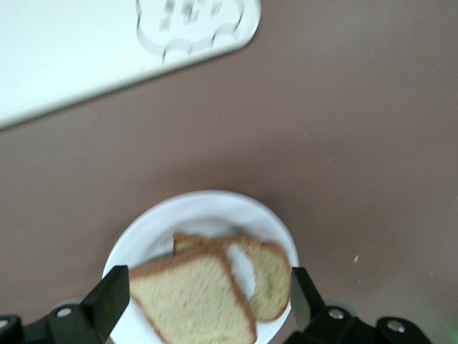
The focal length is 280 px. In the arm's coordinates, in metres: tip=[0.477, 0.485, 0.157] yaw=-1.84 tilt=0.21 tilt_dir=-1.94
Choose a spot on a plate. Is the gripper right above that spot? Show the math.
Plate: at (207, 204)
Where the gripper would land: (192, 210)
Offset right in the picture ≈ 0.017 m
Offset up in the picture ≈ 0.006 m
Picture right, in the arm's axes = (cos(yaw), sin(yaw)) = (cos(-1.84), sin(-1.84)) = (-0.266, -0.964)
Picture up, in the arm's axes = (-sin(yaw), cos(yaw)) = (0.964, -0.266)
Move = offset right × picture right + offset up × picture up = 0.017 × (-0.266, -0.964) + 0.006 × (0.964, -0.266) = (0.001, -0.018) m
Goal = tip + move = (0.477, 0.485) + (0.001, -0.018) = (0.478, 0.467) m
Distance to move = √(0.001² + (-0.018)²) = 0.018 m
Lined up (within 0.02 m)? 0.018 < 0.02, so yes
